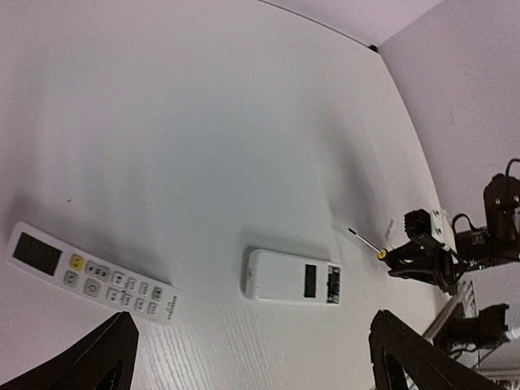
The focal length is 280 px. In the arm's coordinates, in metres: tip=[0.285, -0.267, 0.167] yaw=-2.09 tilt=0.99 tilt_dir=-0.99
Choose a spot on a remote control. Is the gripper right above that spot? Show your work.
Remote control: at (53, 260)
Spot straight below the gripper: (153, 311)
Error right in the picture ≈ -0.084 m
Error up in the picture ≈ 0.029 m
Picture right, in the arm's axes = (cos(yaw), sin(yaw)) = (cos(-2.09), sin(-2.09)) = (-0.496, -0.868)
Picture up, in the arm's axes = (-sin(yaw), cos(yaw)) = (0.868, -0.496)
Move = error right * picture right + error up * picture up = -0.084 * (-0.496, -0.868) + 0.029 * (0.868, -0.496) = (0.067, 0.059) m
Goal = tip + move = (0.285, -0.267) + (0.067, 0.059) = (0.352, -0.208) m
Distance to move = sqrt(0.067^2 + 0.059^2) = 0.089 m
Lined up (within 0.02 m)? 0.089 >= 0.02, so no
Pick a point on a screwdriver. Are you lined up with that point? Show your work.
Screwdriver: at (382, 256)
Spot straight below the gripper: (153, 311)
Error right in the picture ≈ 0.313 m
Error up in the picture ≈ 0.067 m
Picture right, in the arm's axes = (cos(yaw), sin(yaw)) = (cos(-2.09), sin(-2.09)) = (-0.496, -0.868)
Picture up, in the arm's axes = (-sin(yaw), cos(yaw)) = (0.868, -0.496)
Move = error right * picture right + error up * picture up = 0.313 * (-0.496, -0.868) + 0.067 * (0.868, -0.496) = (-0.097, -0.305) m
Goal = tip + move = (0.285, -0.267) + (-0.097, -0.305) = (0.188, -0.572) m
Distance to move = sqrt((-0.097)^2 + (-0.305)^2) = 0.320 m
Lined up (within 0.02 m)? 0.320 >= 0.02, so no
